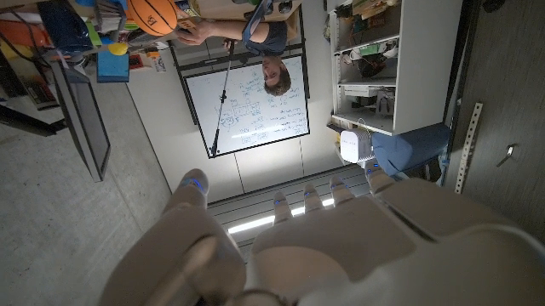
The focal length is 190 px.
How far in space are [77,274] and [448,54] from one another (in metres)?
2.646

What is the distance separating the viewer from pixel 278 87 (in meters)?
1.445

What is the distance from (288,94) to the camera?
2.004 m

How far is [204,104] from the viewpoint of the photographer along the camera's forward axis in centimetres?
188.8

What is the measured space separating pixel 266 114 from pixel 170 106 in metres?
1.045

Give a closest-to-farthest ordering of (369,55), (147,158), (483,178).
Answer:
(483,178) < (369,55) < (147,158)

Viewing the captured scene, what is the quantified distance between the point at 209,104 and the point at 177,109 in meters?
0.448

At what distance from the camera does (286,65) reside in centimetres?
190.0

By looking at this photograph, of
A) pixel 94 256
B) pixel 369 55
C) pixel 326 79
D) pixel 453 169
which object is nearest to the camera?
pixel 94 256

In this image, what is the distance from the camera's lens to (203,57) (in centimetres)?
190.9

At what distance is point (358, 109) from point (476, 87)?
1.027m

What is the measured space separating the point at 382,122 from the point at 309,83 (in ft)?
3.107

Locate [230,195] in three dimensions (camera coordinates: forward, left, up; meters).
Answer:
(2.568, 0.586, -0.420)

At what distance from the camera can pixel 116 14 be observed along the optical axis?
0.504 m

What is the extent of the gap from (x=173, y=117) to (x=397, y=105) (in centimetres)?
214.7

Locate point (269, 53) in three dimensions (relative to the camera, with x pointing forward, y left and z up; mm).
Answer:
(1342, 28, 710)

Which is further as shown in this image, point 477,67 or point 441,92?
point 441,92

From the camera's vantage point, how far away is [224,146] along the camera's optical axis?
2082mm

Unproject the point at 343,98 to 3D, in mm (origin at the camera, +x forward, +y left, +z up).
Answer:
(2199, -818, 690)

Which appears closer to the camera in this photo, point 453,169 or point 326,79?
point 453,169

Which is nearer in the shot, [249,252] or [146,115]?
[249,252]

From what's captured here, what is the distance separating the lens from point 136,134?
6.311ft

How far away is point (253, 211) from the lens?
2.234 meters
